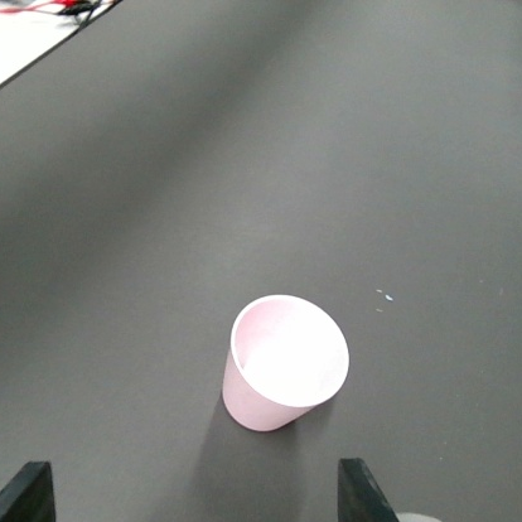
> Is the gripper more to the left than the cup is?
yes
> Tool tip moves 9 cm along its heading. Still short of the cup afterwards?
yes
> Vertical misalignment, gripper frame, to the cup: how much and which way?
up 0.8 cm
